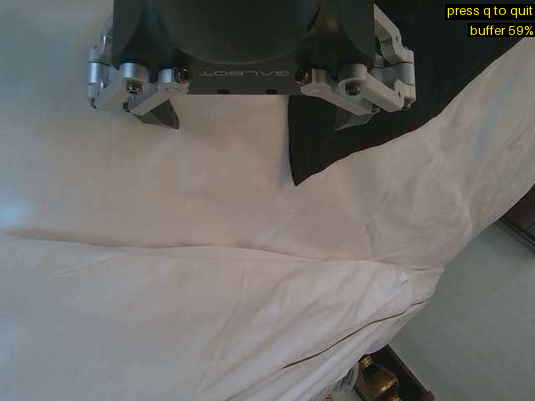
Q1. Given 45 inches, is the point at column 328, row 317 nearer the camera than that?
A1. yes

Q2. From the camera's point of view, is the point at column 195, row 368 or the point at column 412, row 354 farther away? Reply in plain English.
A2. Of the point at column 412, row 354 and the point at column 195, row 368, the one with the larger depth is the point at column 412, row 354.

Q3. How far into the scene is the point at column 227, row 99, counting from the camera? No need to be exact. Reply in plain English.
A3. From where the picture was taken, the point at column 227, row 99 is about 9 inches away.

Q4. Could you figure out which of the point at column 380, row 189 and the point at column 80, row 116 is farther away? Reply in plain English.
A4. Given the point at column 380, row 189 and the point at column 80, row 116, the farther one from the lens is the point at column 380, row 189.

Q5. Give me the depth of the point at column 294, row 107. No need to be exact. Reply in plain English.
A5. The camera depth at the point at column 294, row 107 is 10 inches.

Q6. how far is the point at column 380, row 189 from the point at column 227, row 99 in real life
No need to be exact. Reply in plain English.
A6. The direct distance between the point at column 227, row 99 and the point at column 380, row 189 works out to 11 inches.

